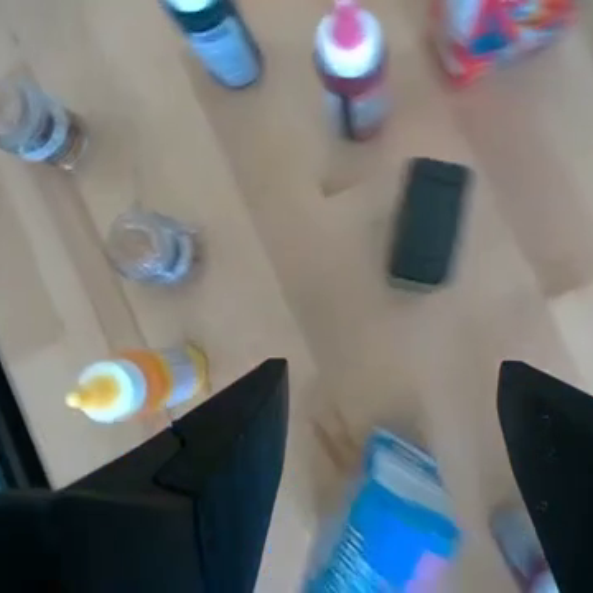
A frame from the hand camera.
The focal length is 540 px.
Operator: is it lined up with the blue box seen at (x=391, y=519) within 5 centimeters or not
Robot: Nope.
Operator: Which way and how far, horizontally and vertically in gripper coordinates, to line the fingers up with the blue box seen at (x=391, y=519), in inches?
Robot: Right: 0.2 inches / down: 3.7 inches.
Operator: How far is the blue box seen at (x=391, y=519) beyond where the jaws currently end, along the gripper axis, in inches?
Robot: 2.4 inches.
